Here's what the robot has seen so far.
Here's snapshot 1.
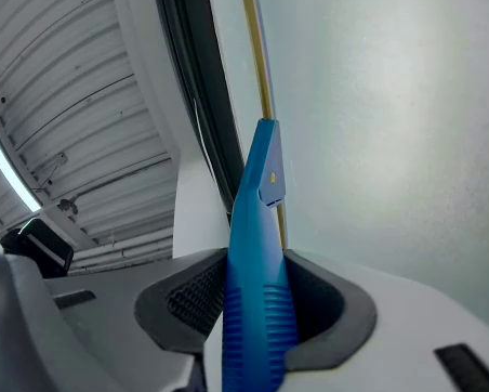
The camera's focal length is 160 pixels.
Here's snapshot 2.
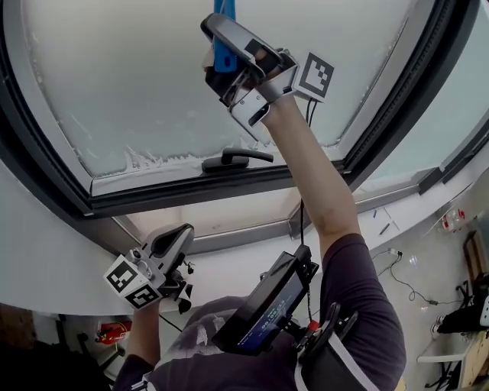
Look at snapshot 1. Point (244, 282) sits eight centimetres from the camera.
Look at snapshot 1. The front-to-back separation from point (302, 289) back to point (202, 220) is sixty-one centimetres.
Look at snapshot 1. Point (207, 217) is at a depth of sixty-nine centimetres.
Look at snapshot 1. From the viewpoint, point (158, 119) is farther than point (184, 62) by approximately seventy-nine centimetres.
